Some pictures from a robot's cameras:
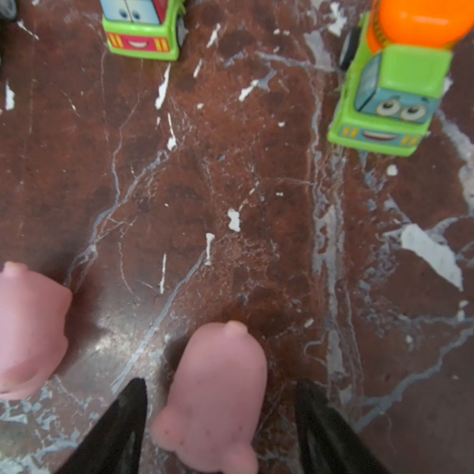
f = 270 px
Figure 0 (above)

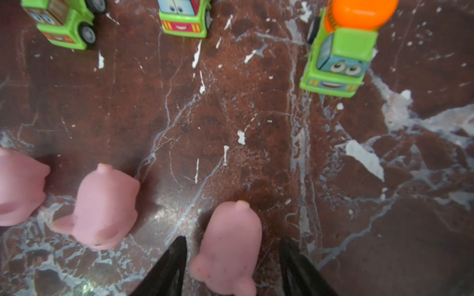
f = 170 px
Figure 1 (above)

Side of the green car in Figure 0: right.
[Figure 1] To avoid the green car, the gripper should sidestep left.
